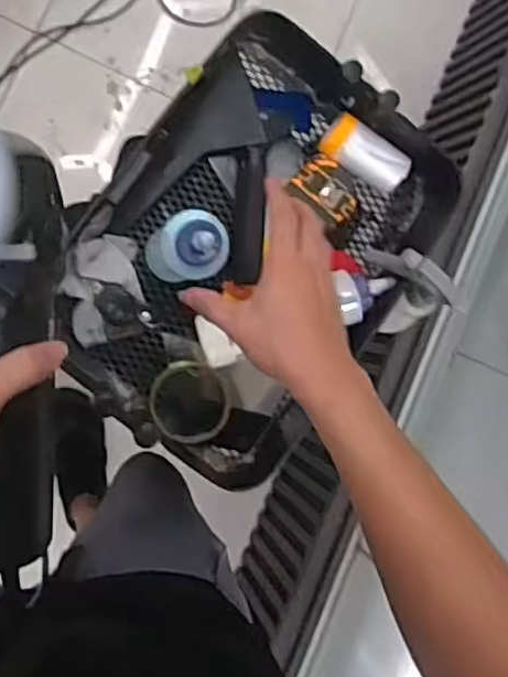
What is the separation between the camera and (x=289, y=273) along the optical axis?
53.3cm

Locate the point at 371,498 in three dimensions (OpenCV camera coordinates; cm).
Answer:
(7.6, 10.3, 49.3)

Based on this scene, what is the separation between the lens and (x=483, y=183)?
4.186 feet

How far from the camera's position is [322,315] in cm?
52.3

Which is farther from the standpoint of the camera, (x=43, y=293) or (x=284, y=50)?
(x=284, y=50)

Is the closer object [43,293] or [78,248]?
[43,293]

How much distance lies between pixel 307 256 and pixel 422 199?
1.098ft

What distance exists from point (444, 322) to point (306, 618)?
0.548 metres

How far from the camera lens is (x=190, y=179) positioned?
746mm

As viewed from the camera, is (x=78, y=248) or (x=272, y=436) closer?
(x=78, y=248)

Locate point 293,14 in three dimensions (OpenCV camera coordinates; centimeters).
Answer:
(8.9, -74.5, 151.1)

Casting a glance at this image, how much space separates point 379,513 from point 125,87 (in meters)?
1.166

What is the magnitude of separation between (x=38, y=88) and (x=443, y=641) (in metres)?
1.269

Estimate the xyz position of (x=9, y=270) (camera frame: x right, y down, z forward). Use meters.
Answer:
(-0.146, -0.042, 0.395)

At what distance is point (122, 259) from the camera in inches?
28.53

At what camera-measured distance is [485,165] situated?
1269 millimetres

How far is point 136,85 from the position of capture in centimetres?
140.3

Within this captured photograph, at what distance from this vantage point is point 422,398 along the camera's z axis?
4.250 ft

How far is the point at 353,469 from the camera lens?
499 mm

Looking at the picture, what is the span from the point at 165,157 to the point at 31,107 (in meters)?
0.779

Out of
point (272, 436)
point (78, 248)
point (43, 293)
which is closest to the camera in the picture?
point (43, 293)

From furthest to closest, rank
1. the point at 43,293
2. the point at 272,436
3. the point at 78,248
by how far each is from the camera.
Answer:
the point at 272,436 → the point at 78,248 → the point at 43,293
